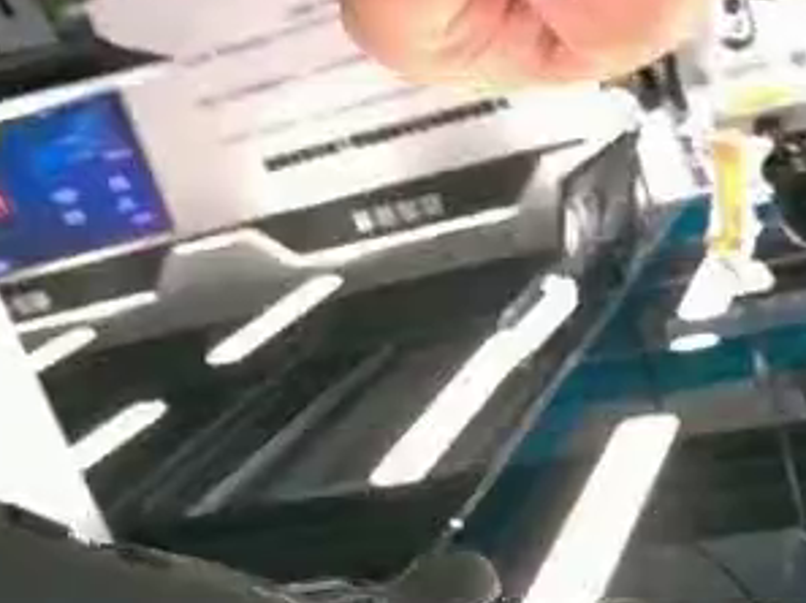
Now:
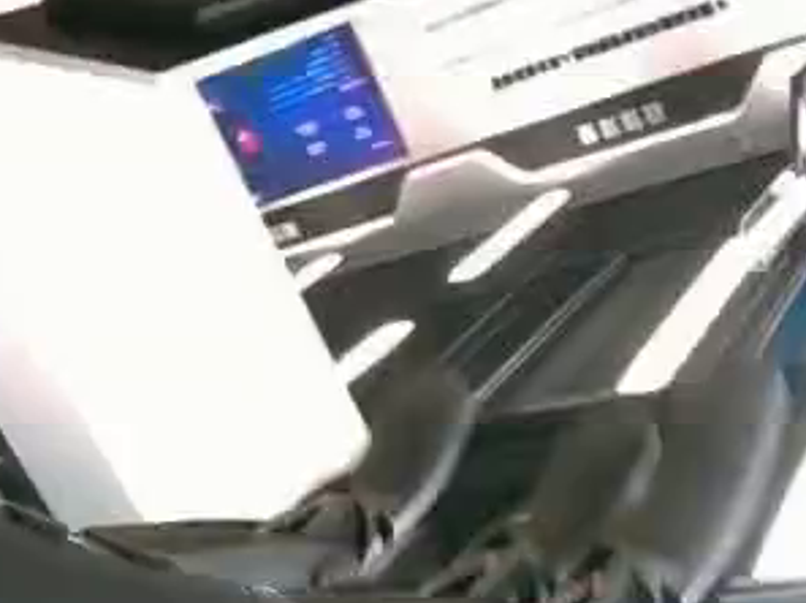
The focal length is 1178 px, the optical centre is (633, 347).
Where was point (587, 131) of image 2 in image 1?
[363, 218]
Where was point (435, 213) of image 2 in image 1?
[199, 291]
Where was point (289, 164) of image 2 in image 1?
[42, 232]
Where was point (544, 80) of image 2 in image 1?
[319, 164]
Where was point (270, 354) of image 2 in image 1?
out of view
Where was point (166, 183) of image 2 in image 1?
out of view
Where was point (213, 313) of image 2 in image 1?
out of view
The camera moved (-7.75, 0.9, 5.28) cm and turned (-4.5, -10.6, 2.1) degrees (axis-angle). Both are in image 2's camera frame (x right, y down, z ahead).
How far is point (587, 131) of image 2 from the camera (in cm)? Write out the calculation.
Same point in image 1: (363, 218)
Lens distortion: small
Without the rotation = (363, 218) rotated by (4.5, 10.6, -2.1) degrees = (578, 134)
Shift in x = 578 - 587 = -9 px, too small to triangulate
Depth by eye ≈ 880.4 cm
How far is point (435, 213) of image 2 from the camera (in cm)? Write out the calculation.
Same point in image 1: (199, 291)
Lens distortion: small
Without the rotation = (199, 291) rotated by (4.5, 10.6, -2.1) degrees = (428, 214)
Shift in x = 428 - 435 = -7 px, too small to triangulate
Depth by eye ≈ 894.1 cm
